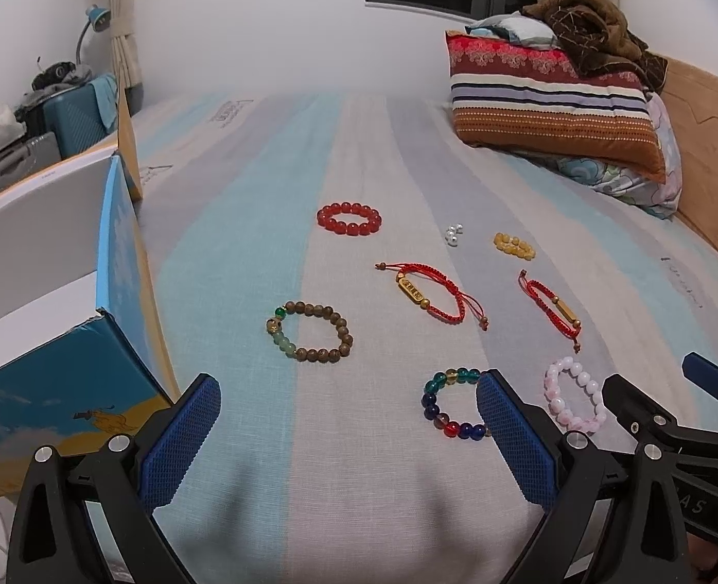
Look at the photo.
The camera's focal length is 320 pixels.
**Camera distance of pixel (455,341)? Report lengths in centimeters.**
24.6 cm

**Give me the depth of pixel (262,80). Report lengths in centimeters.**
100.5 cm

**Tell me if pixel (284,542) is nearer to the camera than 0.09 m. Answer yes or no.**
no

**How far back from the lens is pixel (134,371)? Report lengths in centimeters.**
11.8 cm

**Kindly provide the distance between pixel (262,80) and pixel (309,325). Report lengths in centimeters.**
119.7 cm

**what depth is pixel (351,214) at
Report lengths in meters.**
0.389 m

